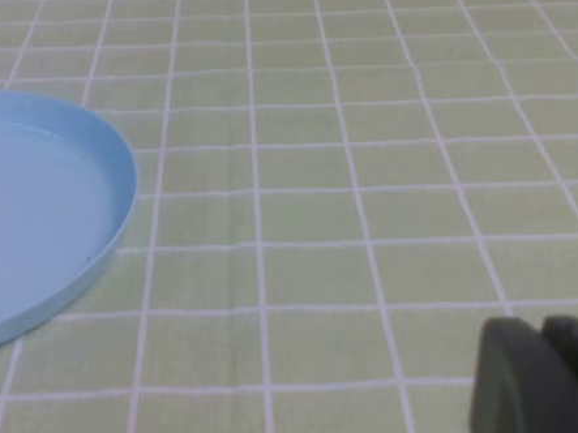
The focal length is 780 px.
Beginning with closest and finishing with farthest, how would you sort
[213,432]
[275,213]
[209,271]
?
[213,432]
[209,271]
[275,213]

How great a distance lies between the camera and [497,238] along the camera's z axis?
13.86 inches

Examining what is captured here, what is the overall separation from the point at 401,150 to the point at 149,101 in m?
0.140

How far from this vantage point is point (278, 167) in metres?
0.387

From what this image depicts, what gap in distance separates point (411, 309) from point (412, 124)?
137 mm

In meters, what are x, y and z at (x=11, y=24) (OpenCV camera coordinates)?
(-0.179, -0.124, 0.497)

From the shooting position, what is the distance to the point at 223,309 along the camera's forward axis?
311 mm

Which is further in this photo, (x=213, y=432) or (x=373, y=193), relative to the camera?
(x=373, y=193)

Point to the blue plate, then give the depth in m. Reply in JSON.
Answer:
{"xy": [105, 230], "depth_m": 0.342}

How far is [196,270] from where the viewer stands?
1.074 ft

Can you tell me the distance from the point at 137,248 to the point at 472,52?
0.257 metres

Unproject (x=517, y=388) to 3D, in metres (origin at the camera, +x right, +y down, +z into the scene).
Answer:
(0.025, 0.019, 0.091)

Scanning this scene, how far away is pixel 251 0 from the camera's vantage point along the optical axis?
1.757 feet

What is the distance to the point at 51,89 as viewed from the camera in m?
0.436

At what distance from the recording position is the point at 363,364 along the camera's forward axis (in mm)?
293

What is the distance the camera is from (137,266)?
32.7cm

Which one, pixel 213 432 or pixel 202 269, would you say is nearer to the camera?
pixel 213 432

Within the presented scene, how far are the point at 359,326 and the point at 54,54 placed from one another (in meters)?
0.274
